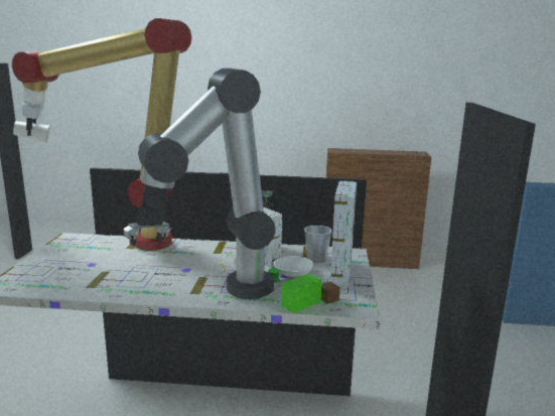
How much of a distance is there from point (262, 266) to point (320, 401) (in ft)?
3.738

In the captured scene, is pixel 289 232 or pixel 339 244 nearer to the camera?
pixel 339 244

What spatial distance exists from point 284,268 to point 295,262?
4.6 centimetres

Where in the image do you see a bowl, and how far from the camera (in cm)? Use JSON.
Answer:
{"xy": [293, 265], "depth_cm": 164.2}

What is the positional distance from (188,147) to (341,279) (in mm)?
598

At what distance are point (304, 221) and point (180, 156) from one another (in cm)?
95.7

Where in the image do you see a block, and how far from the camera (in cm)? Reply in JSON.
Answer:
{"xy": [301, 292], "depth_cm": 135.4}

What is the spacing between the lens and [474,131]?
1538 mm

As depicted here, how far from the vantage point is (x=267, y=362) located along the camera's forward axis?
2.331m

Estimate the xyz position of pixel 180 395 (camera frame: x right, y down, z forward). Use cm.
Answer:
(-44.2, 85.8, 233.1)

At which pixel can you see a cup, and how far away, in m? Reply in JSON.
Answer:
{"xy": [317, 243], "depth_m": 1.653}

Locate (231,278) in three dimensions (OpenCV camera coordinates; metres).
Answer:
(-0.134, 0.205, 1.476)

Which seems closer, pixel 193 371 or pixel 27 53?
pixel 27 53

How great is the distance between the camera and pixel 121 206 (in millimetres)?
2174

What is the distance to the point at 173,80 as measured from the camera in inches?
63.44

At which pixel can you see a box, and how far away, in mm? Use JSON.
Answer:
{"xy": [342, 233], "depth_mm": 1465}

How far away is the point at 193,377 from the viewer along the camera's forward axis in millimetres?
2391

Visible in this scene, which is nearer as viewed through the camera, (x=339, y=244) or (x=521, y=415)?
(x=339, y=244)

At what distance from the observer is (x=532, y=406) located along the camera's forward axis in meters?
2.297

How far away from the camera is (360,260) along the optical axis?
67.49 inches

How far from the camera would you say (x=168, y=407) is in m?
2.251
